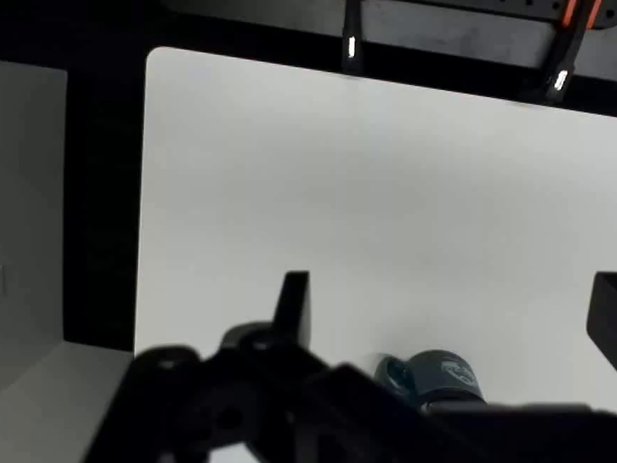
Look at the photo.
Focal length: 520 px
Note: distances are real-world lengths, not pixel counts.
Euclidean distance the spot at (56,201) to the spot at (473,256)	1.10 m.
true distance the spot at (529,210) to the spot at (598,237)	0.09 m.
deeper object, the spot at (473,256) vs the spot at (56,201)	The spot at (56,201).
